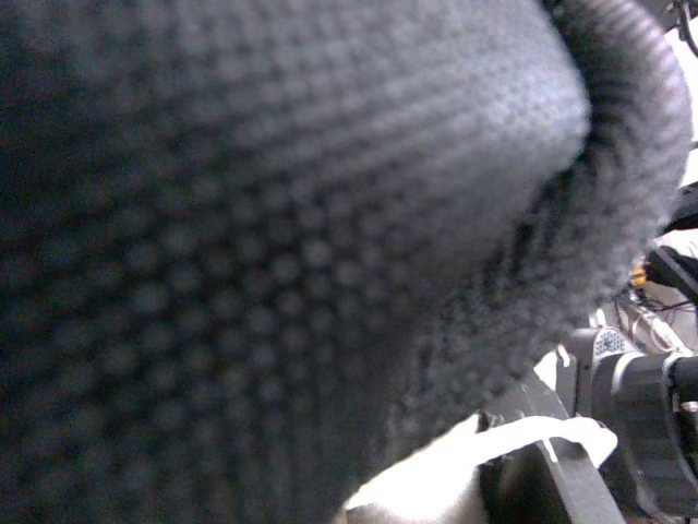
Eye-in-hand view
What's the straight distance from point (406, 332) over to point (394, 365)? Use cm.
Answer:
0.6 cm
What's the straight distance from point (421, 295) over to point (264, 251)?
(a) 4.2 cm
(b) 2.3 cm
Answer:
b
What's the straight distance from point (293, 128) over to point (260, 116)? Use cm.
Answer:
0.4 cm
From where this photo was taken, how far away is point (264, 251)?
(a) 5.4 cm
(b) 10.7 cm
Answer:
a
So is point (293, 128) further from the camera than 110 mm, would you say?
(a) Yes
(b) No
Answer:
b
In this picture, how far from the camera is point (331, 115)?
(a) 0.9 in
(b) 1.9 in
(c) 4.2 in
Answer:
b
